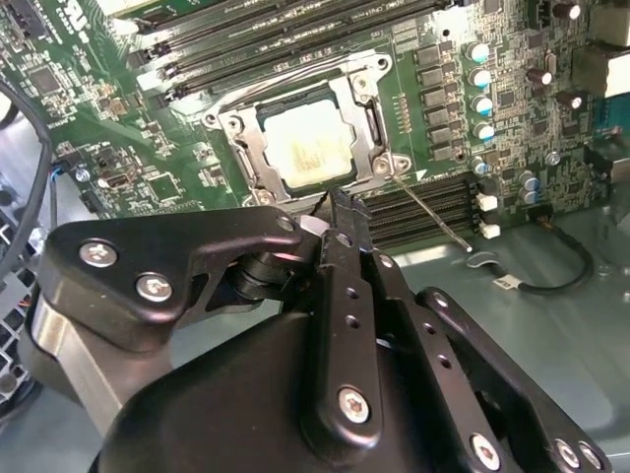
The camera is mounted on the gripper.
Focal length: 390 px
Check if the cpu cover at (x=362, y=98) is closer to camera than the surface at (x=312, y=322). no
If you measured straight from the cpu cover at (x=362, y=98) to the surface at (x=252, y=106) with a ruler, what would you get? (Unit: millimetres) 57
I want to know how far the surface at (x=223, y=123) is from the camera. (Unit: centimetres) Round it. 21
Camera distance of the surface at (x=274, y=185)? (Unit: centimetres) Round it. 22
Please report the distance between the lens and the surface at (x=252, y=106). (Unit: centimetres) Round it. 20
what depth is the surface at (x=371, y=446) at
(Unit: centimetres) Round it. 6
